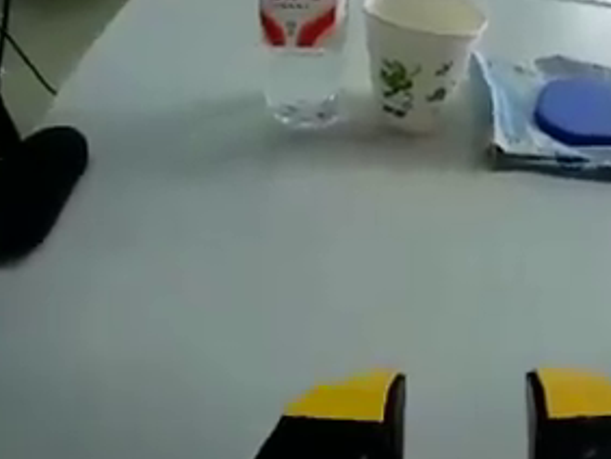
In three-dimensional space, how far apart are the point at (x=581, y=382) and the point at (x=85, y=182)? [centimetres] I'd say 29.0 cm.
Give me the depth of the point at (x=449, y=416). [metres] Maybe 0.179 m.
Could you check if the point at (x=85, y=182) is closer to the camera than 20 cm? no
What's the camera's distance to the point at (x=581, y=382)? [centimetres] Roughly 9.1 cm from the viewpoint.
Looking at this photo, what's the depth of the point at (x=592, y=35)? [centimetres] I'd estimate 37.5 cm.
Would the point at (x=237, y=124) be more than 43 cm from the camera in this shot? no
